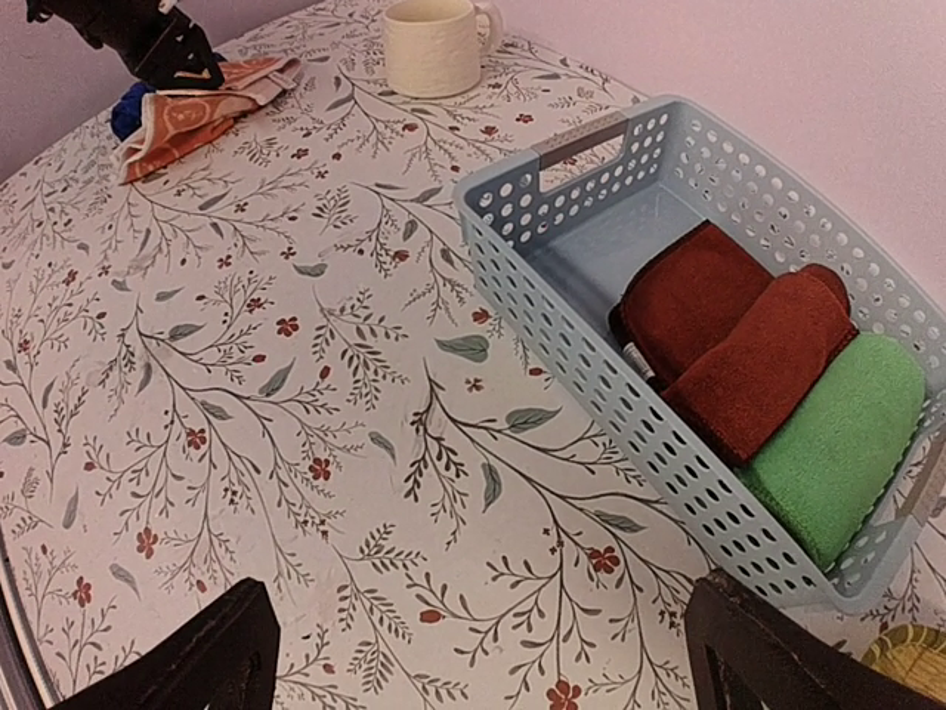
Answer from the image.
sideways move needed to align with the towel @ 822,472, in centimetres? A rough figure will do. 16 cm right
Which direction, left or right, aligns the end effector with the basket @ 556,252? Right
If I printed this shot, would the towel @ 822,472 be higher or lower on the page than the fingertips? Higher
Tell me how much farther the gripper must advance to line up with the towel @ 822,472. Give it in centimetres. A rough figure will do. 9 cm
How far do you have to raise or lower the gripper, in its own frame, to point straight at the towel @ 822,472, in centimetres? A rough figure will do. 5 cm down
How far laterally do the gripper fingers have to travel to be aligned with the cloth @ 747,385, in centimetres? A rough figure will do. 13 cm right
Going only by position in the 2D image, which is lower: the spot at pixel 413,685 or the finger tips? The spot at pixel 413,685
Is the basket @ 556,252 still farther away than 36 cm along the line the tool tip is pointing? No
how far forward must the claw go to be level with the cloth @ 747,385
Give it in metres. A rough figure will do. 0.14 m
